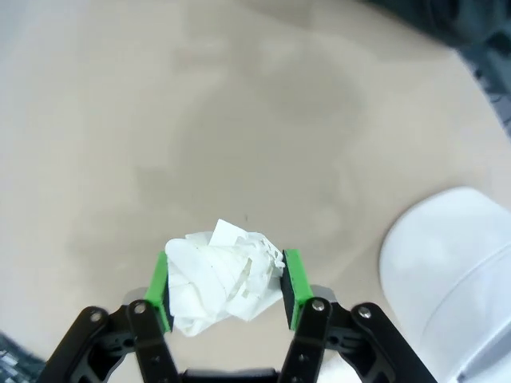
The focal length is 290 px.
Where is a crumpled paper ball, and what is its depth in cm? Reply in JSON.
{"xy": [223, 280], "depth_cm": 12.9}
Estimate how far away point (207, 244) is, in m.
0.136
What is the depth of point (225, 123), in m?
0.186
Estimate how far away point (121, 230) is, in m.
0.217
